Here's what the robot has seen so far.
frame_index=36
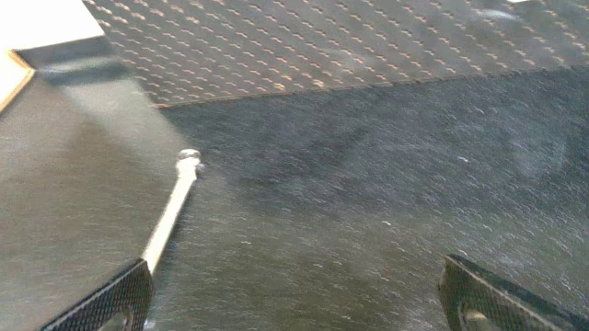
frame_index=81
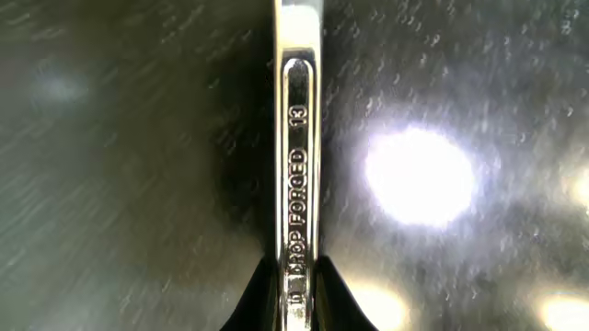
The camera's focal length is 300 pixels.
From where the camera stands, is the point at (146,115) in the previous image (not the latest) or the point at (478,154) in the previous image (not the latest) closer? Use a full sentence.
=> When the point at (146,115) in the previous image (not the latest) and the point at (478,154) in the previous image (not the latest) are compared by distance to the camera, the closer is the point at (478,154) in the previous image (not the latest).
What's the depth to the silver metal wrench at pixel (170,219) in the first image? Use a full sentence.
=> From the look of it, the silver metal wrench at pixel (170,219) in the first image is 0.331 metres from the camera.
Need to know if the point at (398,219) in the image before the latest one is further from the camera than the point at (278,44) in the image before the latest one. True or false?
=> false
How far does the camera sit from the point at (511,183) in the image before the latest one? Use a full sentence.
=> The camera is separated from the point at (511,183) in the image before the latest one by 0.271 metres.
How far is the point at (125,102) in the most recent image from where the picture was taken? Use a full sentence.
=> The z-distance from the camera to the point at (125,102) in the most recent image is 0.085 metres.
